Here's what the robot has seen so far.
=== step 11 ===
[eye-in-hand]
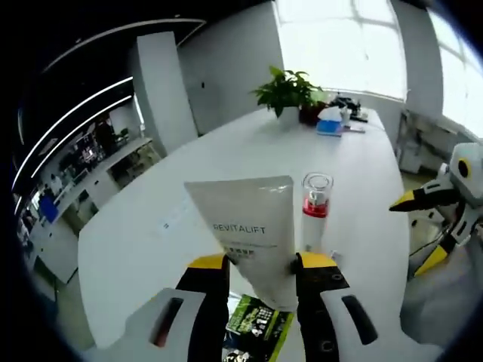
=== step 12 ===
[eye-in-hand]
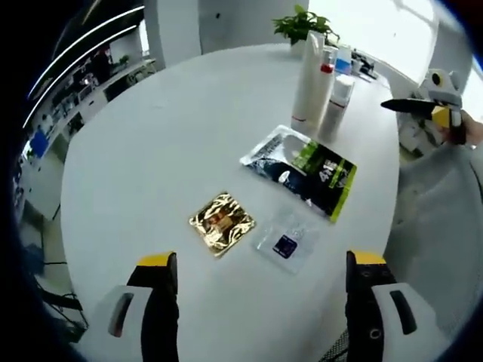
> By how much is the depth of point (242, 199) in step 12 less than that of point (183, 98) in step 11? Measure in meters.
2.02 meters
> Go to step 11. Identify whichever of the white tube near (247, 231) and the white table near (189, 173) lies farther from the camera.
the white table
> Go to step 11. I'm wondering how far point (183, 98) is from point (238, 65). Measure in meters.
around 1.07 meters
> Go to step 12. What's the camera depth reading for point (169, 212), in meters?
around 0.19 meters
